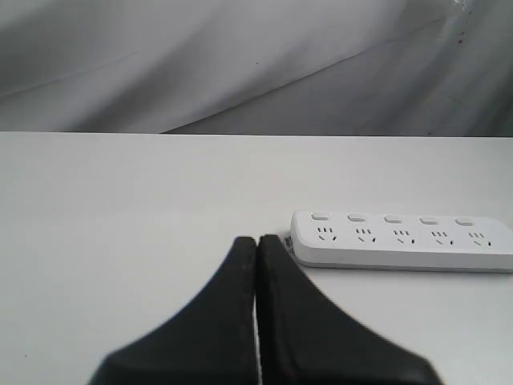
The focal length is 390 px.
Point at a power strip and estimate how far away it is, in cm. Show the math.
Position in the image: (401, 238)
Opposite edges: (400, 269), (402, 214)
Size in pixels = √((402 - 400)² + (269 - 214)²) = 55 px
Actual size ≈ 6.0 cm
Depth = focal length · actual size / size in pixels = 390 · 6.0 / 55 = 42.5 cm
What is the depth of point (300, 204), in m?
0.507
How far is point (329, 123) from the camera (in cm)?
104.0
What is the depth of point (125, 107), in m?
0.897
